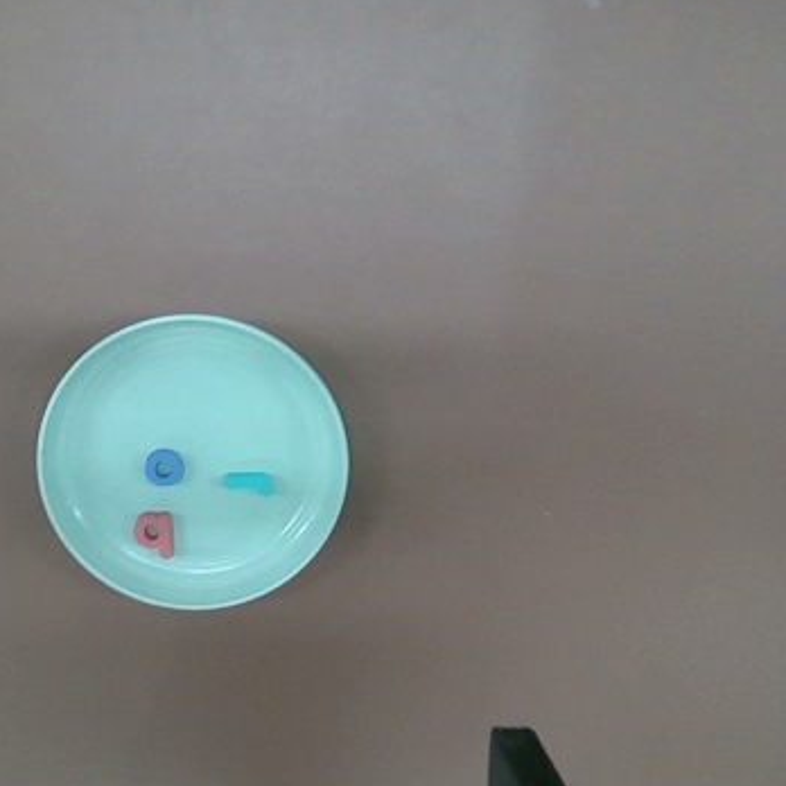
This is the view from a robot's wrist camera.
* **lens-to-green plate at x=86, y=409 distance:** 56.5 cm
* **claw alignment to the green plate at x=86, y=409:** Left: 12.1 cm, up: 3.1 cm
